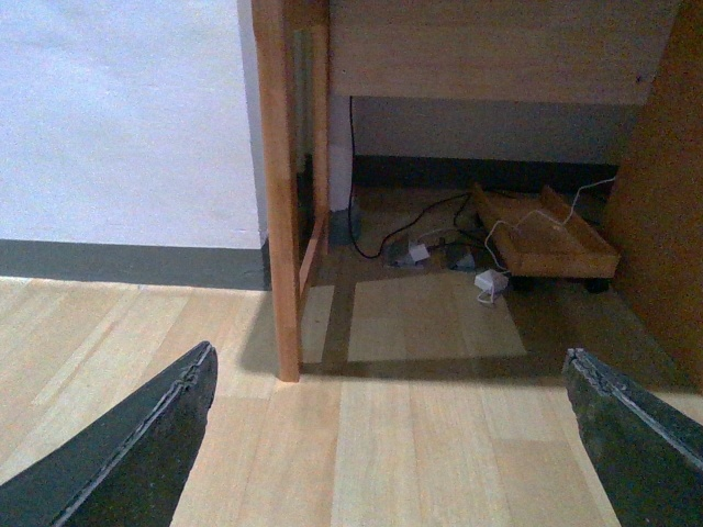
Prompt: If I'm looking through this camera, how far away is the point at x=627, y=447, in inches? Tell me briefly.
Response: Along the camera's viewing axis, the point at x=627, y=447 is 3.2 in out.

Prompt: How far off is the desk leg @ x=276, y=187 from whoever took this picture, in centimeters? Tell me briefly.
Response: The range from the camera to the desk leg @ x=276, y=187 is 59.7 cm.

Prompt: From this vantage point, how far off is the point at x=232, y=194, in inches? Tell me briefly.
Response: The point at x=232, y=194 sits 43.2 in from the camera.

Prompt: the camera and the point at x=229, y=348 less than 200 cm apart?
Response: Yes.

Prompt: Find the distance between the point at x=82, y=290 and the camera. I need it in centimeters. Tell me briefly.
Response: The camera sees the point at x=82, y=290 at a depth of 103.1 cm.

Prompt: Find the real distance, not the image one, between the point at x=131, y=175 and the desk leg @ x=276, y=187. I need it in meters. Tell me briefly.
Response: Measured point to point, the point at x=131, y=175 and the desk leg @ x=276, y=187 are 0.666 m apart.

